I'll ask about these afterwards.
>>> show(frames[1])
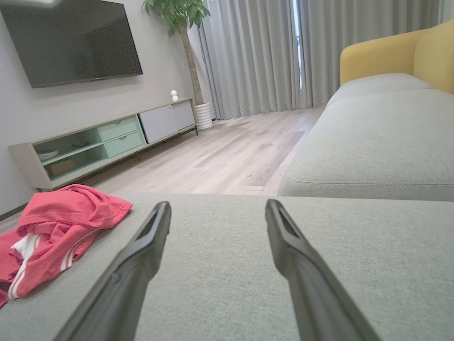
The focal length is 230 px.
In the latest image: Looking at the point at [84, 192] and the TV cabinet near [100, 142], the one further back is the TV cabinet near [100, 142].
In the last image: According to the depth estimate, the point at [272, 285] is 0.22 m from the camera.
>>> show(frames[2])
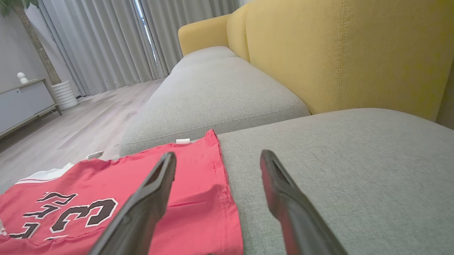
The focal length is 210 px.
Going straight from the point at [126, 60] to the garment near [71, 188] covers 3.57 m.
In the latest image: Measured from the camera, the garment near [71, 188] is 0.30 m away.
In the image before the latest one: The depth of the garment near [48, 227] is 0.35 m.
